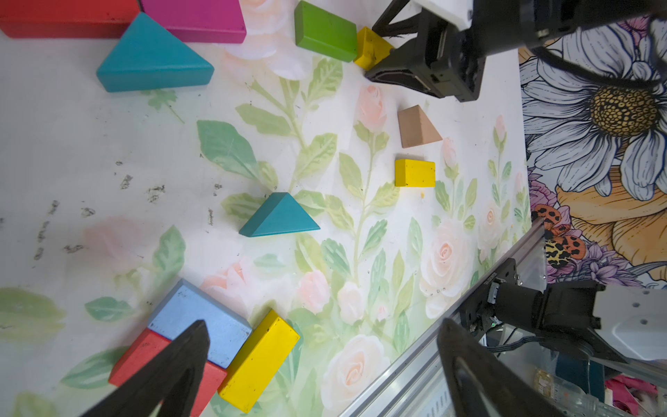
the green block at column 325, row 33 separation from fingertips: 223 millimetres.
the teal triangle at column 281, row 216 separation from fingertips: 92 millimetres.
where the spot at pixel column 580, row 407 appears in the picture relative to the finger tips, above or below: Below.
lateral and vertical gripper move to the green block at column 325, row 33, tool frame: Left by 1 millimetre; up by 119 millimetres.
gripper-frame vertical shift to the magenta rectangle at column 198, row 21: Up by 118 millimetres.
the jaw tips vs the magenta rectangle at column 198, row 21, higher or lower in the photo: Lower.
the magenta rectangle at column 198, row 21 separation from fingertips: 192 millimetres.
